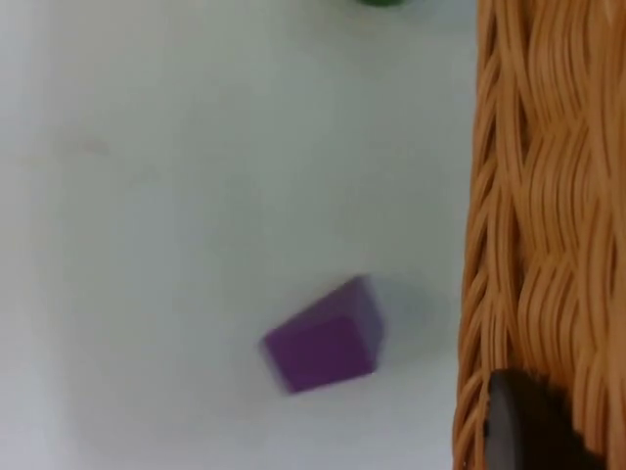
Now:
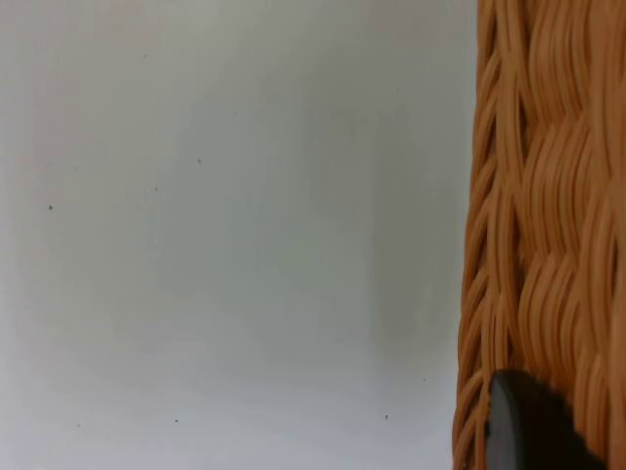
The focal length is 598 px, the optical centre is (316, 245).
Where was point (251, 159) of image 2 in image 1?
out of view
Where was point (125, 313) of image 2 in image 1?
out of view
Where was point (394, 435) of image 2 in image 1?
out of view
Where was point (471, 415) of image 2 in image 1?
on the gripper
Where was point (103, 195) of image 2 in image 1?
out of view
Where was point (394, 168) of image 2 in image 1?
out of view
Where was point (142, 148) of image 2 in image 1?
out of view
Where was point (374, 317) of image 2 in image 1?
out of view
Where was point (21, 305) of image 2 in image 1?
out of view
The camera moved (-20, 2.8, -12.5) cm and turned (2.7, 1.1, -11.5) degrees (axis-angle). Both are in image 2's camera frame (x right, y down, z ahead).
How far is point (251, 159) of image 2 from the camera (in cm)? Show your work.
In image 1: out of view, so can't triangulate
Estimated depth ~ 26.3 cm
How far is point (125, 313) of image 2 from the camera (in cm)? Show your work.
In image 1: out of view, so can't triangulate
Estimated depth ~ 24.0 cm
